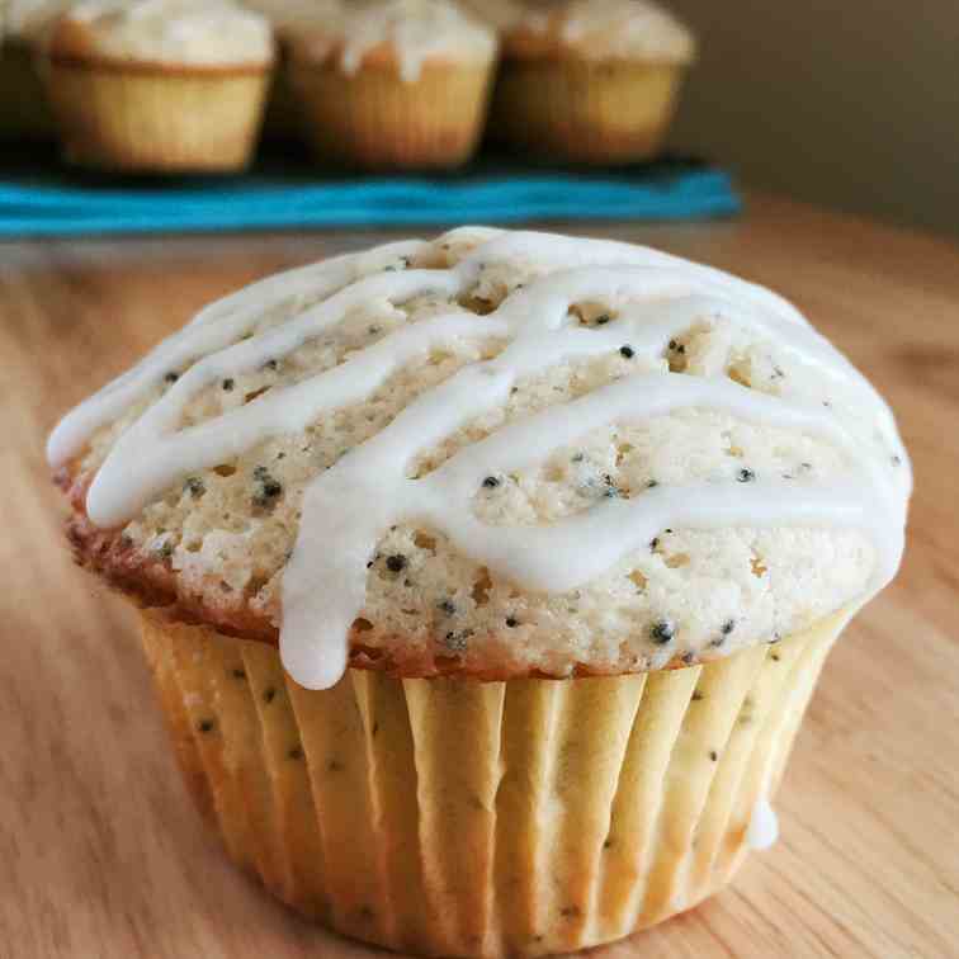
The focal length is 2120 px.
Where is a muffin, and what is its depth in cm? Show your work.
Position in the image: (486, 577)
Endpoints: (86, 565), (898, 558)
Size in the image = √((898 - 86)² + (565 - 558)²) = 812 px
Real size ≈ 7.0 cm
Distance = focal length × real size / size in the image = 2120 × 7.0 / 812 = 18.3 cm
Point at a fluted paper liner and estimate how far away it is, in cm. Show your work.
Position in the image: (483, 785)
Endpoints: (184, 775), (773, 790)
Size in the image = √((773 - 184)² + (790 - 775)²) = 589 px
Real size ≈ 5.2 cm
Distance = focal length × real size / size in the image = 2120 × 5.2 / 589 = 18.7 cm
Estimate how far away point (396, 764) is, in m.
0.184
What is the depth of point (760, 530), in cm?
17.8
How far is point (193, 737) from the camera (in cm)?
19.7
